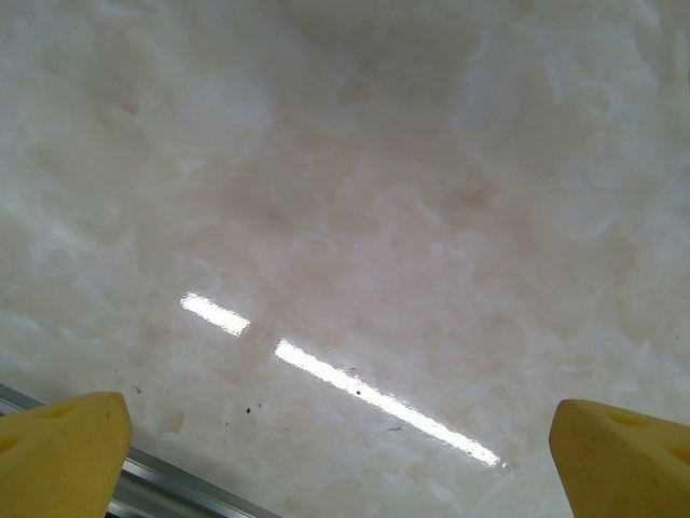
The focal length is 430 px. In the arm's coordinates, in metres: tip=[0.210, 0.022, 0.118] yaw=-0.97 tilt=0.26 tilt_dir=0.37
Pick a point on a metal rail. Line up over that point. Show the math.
Metal rail: at (162, 491)
Where the gripper would land: (326, 289)
Gap right in the picture ≈ -0.088 m
Gap up in the picture ≈ -0.112 m
Picture right, in the arm's axes = (cos(yaw), sin(yaw)) = (cos(-0.97), sin(-0.97)) = (0.565, -0.825)
Picture up, in the arm's axes = (-sin(yaw), cos(yaw)) = (0.825, 0.565)
Move = gap right · picture right + gap up · picture up = -0.088 · (0.565, -0.825) + (-0.112) · (0.825, 0.565) = (-0.142, 0.009) m
Goal = tip + move = (0.210, 0.022) + (-0.142, 0.009) = (0.068, 0.031) m
Length of the move = √((-0.142)² + 0.009²) = 0.142 m
Lined up before the move (within 0.02 m)? 0.142 ≥ 0.02, so no
